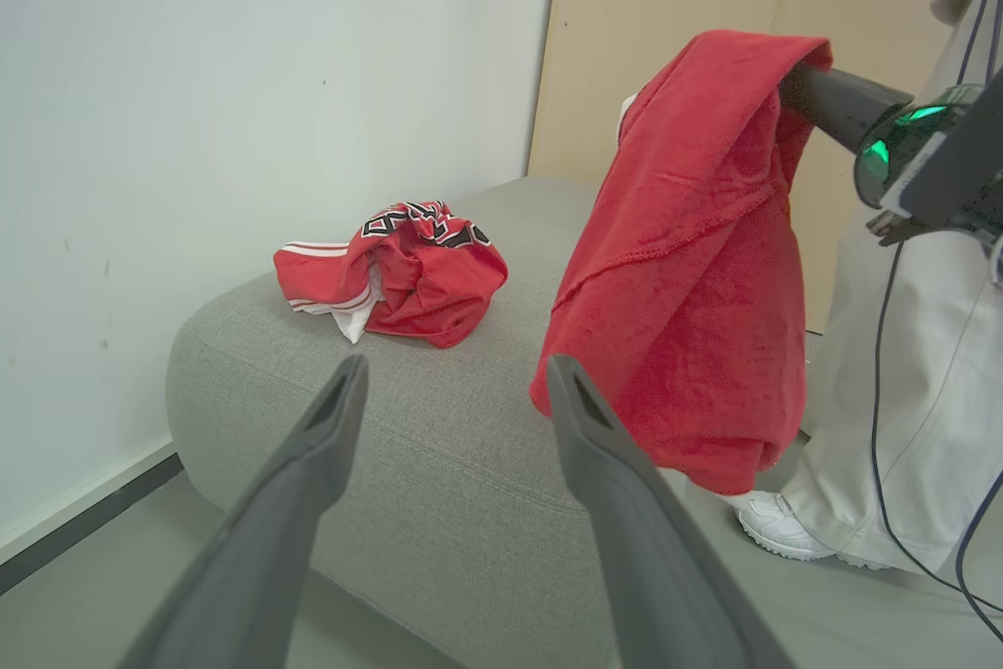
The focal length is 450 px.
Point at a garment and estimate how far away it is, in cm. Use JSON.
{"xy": [678, 308], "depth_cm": 25.8}
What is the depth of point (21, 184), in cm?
43.2
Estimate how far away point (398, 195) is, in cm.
99.6
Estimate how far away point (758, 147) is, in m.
0.22
